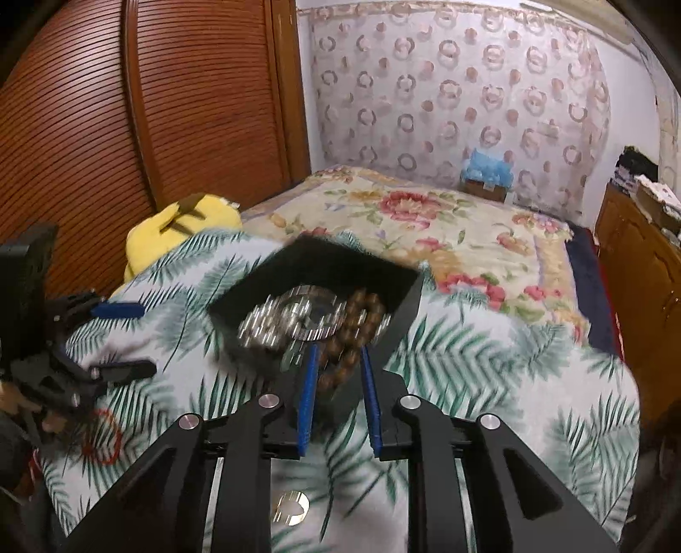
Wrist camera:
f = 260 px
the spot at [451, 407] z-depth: 17 centimetres.
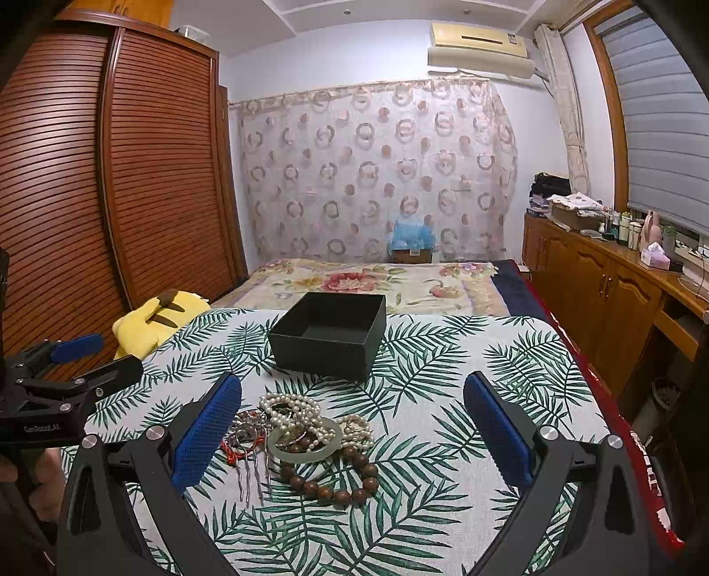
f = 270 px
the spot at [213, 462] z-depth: 22 centimetres.
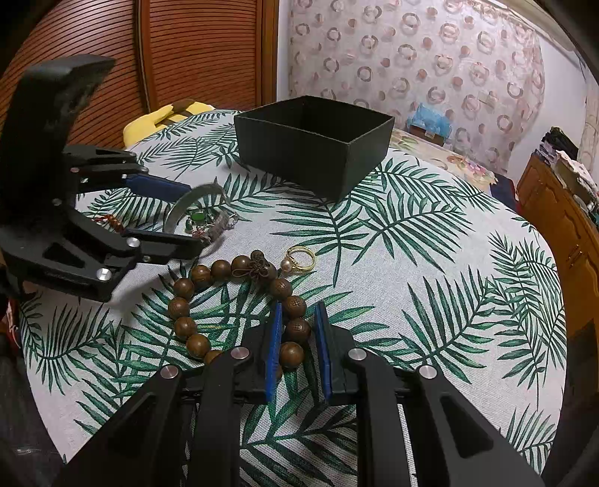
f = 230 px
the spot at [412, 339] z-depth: 12 centimetres.
